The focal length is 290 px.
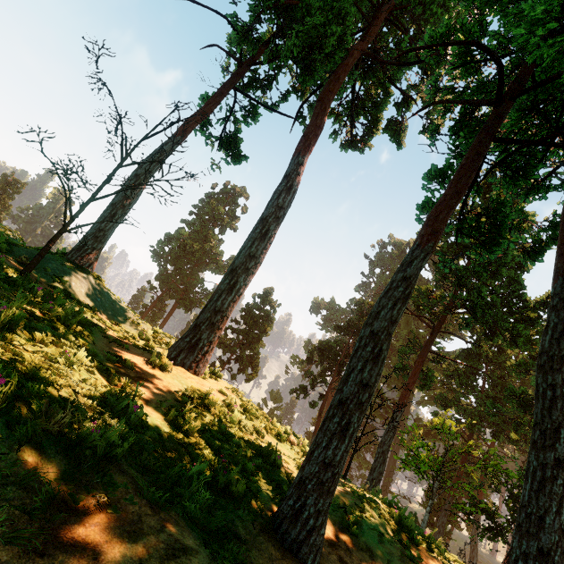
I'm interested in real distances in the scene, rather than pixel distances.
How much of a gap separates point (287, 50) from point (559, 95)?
11.5 metres

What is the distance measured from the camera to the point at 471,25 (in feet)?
27.4

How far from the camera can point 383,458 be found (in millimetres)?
22644

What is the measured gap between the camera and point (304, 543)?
14.0 ft

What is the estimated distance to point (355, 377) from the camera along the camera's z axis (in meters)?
5.20

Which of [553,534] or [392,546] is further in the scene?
[553,534]

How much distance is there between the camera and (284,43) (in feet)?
49.6

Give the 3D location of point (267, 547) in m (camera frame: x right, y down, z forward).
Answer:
(-0.20, 3.75, 4.02)

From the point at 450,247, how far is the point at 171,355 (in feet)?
92.5

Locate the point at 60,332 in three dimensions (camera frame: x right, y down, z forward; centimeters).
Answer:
(-427, 97, 549)

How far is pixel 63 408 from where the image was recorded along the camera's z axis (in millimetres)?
3103

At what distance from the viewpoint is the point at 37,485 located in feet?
7.24

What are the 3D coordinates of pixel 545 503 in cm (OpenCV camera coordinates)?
(776, 653, 840)

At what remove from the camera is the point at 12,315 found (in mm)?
4179

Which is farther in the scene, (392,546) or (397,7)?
(397,7)

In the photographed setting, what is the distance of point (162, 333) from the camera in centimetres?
1301

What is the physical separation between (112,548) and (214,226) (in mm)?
57201

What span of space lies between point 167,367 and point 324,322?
57.3 meters

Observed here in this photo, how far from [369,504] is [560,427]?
6.71 metres

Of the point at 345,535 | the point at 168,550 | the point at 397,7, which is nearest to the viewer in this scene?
the point at 168,550

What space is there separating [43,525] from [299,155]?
13.5 m

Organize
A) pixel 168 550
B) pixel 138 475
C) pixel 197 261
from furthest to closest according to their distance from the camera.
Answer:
1. pixel 197 261
2. pixel 138 475
3. pixel 168 550

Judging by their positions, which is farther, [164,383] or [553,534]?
[553,534]
